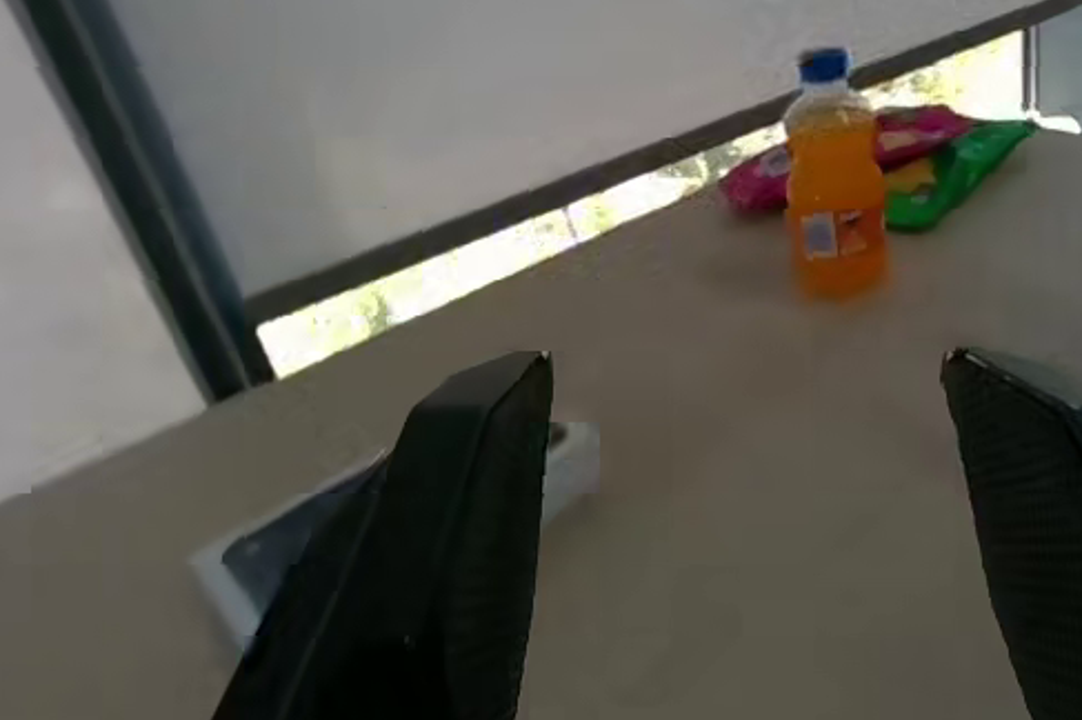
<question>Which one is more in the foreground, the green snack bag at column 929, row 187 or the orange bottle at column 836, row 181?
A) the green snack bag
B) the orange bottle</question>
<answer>B) the orange bottle</answer>
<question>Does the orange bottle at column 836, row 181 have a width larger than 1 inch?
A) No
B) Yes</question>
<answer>B) Yes</answer>
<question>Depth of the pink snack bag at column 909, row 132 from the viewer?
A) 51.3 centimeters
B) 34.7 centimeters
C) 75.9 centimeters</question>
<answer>C) 75.9 centimeters</answer>
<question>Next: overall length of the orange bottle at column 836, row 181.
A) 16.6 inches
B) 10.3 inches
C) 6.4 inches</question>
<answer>C) 6.4 inches</answer>
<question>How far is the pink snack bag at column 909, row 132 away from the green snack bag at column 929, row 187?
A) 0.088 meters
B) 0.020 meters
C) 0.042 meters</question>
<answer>A) 0.088 meters</answer>
